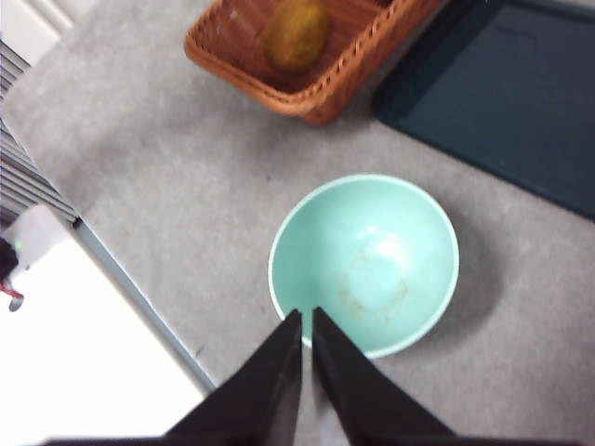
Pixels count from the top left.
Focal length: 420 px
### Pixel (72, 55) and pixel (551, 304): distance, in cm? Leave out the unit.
66.2

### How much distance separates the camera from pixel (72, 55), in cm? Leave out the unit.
60.4

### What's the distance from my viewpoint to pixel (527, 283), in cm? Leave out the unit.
27.1

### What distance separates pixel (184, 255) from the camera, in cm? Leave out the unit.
37.8

